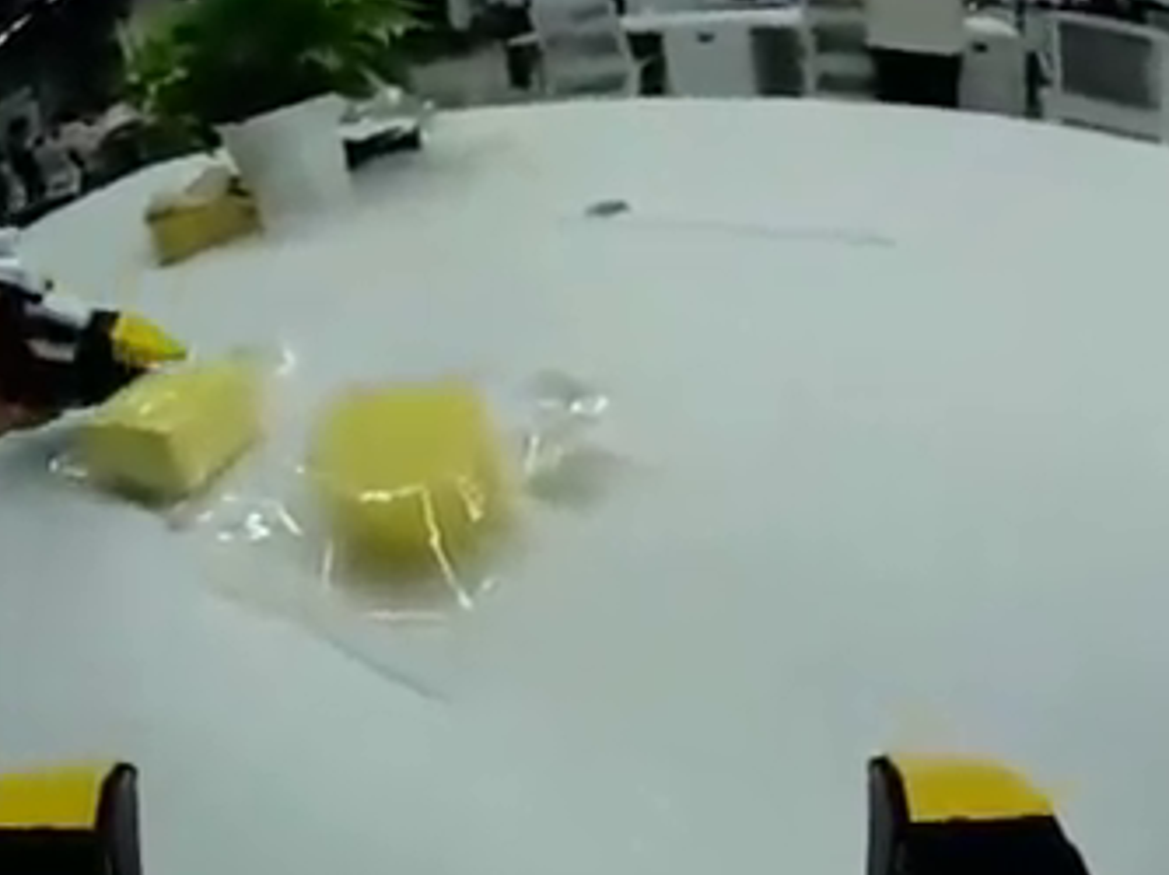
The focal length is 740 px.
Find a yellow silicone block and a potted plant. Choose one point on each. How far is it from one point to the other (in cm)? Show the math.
Yellow silicone block: pixel (411, 467), depth ≈ 27.9 cm
Potted plant: pixel (257, 64), depth ≈ 73.2 cm
Gap in the image plane ≈ 50.4 cm
Depth gap = 73.2 - 27.9 = 45.3 cm
Total distance = sqrt(gap in the image plane^2 + depth gap^2) = sqrt(50.4^2 + 45.3^2) = 67.8 cm
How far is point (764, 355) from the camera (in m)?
0.368
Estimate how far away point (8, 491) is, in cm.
40.9
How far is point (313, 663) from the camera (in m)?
0.253
